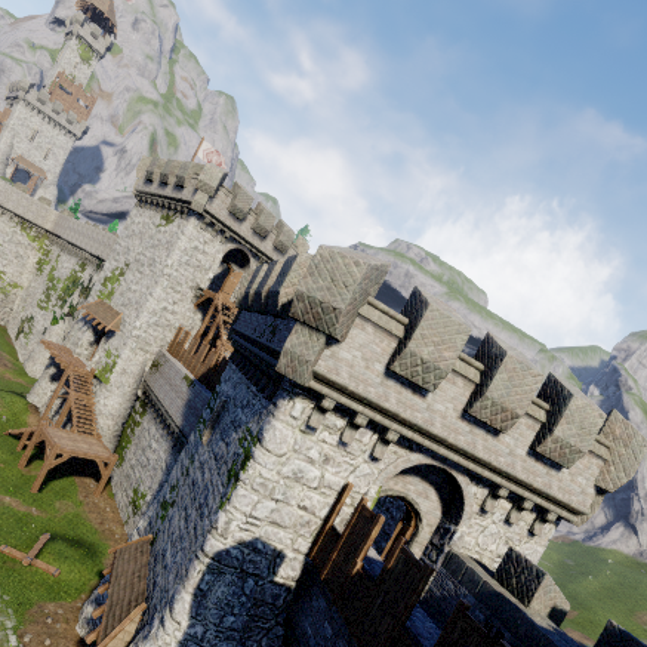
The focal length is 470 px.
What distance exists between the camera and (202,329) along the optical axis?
112 feet

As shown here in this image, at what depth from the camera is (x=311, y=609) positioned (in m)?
10.9

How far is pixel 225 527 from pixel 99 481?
71.8ft

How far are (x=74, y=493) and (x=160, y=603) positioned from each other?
773 inches

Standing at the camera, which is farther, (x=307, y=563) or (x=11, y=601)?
(x=11, y=601)

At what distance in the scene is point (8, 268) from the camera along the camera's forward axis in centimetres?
5673

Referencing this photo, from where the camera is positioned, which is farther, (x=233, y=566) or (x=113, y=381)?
(x=113, y=381)

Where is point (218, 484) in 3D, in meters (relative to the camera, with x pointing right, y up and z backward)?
(-2.98, -4.59, -12.80)

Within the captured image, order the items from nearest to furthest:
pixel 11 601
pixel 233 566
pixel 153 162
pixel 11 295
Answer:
1. pixel 233 566
2. pixel 11 601
3. pixel 153 162
4. pixel 11 295

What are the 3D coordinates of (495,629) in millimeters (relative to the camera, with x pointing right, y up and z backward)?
(4050, -7241, -10640)

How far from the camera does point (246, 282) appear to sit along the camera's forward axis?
20.9 meters

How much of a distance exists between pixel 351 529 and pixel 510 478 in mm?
5194

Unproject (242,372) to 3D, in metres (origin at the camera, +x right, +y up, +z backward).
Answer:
(-2.86, -1.75, -16.25)

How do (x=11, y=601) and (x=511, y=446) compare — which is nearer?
(x=511, y=446)

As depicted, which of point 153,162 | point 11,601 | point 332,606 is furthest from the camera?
point 153,162

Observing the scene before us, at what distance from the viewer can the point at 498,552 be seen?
13808mm

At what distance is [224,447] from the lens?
46.6 ft

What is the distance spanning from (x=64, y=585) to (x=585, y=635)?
198 feet

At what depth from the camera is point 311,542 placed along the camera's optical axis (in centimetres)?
1192

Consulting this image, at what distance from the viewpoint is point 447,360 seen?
1166 centimetres

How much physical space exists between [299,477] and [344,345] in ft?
11.7

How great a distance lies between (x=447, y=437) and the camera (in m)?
12.4

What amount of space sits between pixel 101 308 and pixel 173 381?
11530 millimetres
